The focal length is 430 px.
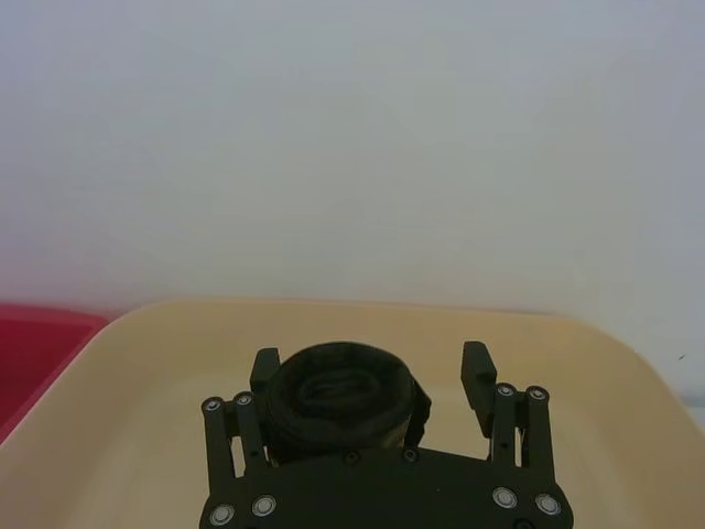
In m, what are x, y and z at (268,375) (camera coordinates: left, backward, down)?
(0.031, -0.157, 0.040)

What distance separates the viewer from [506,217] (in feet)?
0.86

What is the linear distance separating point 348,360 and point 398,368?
0.02 meters

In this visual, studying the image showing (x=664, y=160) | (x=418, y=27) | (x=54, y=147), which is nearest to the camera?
(x=418, y=27)

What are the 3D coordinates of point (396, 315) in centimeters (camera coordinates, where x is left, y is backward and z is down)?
(-2.9, -30.2, 3.5)

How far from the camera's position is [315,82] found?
0.740ft

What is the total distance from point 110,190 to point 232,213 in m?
0.08

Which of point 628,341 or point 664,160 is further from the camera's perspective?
point 628,341

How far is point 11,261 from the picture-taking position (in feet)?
1.03

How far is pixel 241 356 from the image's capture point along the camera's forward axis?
0.33m

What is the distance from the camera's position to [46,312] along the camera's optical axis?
30.4 cm

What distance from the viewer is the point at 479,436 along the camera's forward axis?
0.30 meters

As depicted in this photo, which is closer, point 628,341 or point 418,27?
point 418,27

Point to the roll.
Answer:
(336, 400)

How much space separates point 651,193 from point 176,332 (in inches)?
12.64

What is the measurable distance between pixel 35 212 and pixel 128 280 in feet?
0.24

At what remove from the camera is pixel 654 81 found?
211 millimetres

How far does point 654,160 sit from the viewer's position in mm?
235
